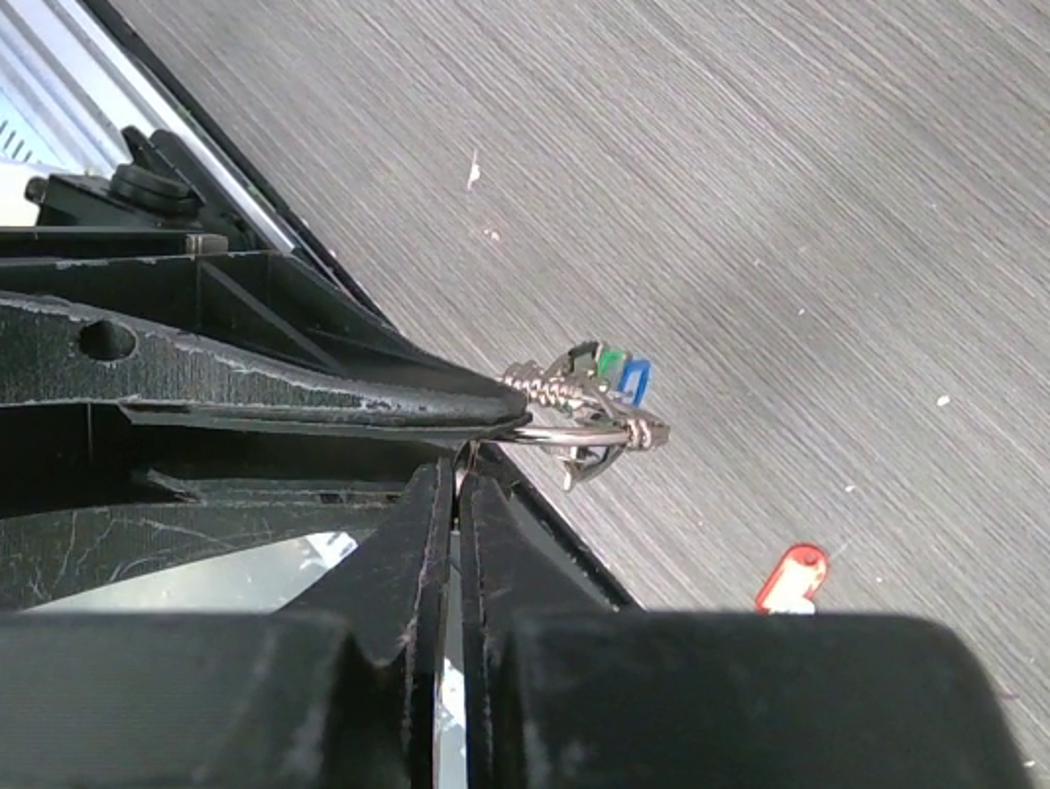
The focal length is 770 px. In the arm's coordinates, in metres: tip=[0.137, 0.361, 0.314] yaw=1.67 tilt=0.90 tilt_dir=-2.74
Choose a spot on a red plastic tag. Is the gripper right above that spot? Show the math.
Red plastic tag: at (791, 587)
Spot straight below the gripper: (454, 491)
Offset right in the picture: about 0.072 m
Offset up in the picture: about -0.090 m
Picture right, in the arm's axes = (cos(yaw), sin(yaw)) = (cos(1.67), sin(1.67)) = (-0.099, 0.995)
Picture up, in the arm's axes = (-sin(yaw), cos(yaw)) = (-0.995, -0.099)
Move = offset right * picture right + offset up * picture up = 0.072 * (-0.099, 0.995) + (-0.090) * (-0.995, -0.099) = (0.082, 0.081) m
New position = tip + move = (0.137, 0.361) + (0.082, 0.081) = (0.219, 0.442) m
Distance to move = sqrt(0.082^2 + 0.081^2) = 0.115 m
Lined up (within 0.02 m)? 0.115 >= 0.02, so no
